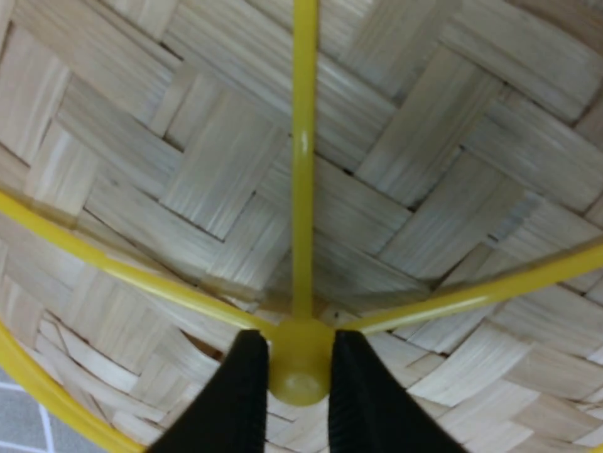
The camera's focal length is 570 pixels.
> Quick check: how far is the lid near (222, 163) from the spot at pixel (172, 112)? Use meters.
Close to 0.014 m.
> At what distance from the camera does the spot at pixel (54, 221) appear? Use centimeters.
The spot at pixel (54, 221) sits about 13.4 cm away.
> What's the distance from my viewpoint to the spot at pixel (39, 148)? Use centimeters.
12.5 cm, roughly.
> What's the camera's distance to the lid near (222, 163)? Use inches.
I'd estimate 4.6 in.
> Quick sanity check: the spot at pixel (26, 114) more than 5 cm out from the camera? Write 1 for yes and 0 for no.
1
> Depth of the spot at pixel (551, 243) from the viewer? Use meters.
0.115 m, roughly.
